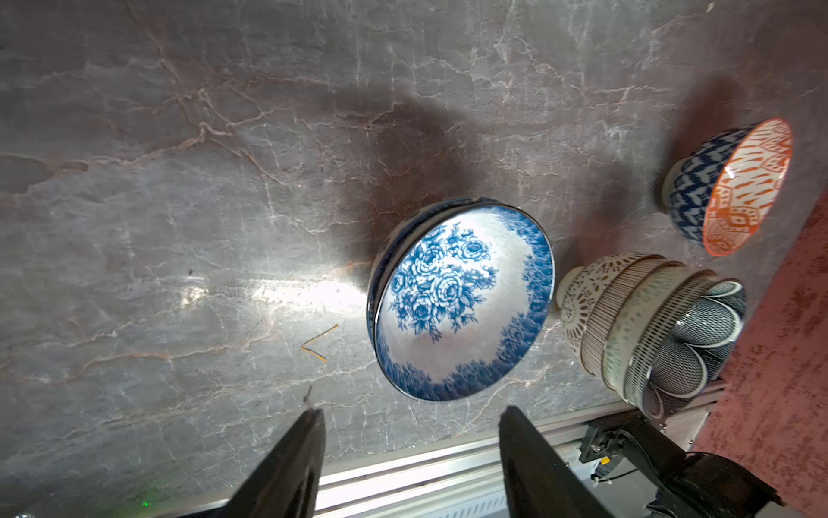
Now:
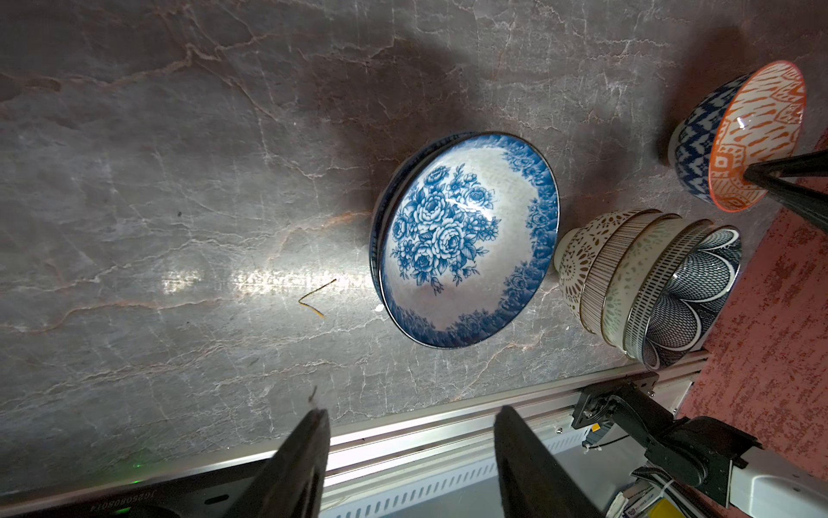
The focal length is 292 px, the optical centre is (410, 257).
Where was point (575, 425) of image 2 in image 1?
[582, 459]
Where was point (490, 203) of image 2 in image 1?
[488, 254]
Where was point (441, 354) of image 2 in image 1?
hidden
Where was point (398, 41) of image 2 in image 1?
[398, 106]
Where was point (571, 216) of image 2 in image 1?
[572, 255]
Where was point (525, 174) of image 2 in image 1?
[520, 233]
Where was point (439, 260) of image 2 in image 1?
[437, 309]
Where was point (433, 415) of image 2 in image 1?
[435, 451]
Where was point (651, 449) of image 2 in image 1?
[661, 491]
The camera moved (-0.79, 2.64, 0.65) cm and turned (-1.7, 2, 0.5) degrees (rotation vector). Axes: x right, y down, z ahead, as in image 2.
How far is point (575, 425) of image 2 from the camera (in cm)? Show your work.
Match in image 1: (582, 459)
Lens distortion: small, but non-square pixels can throw off triangulation
Estimated depth: about 44.2 cm
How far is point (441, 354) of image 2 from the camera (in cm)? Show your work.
Match in image 1: hidden, so can't triangulate
Estimated depth: about 28.3 cm
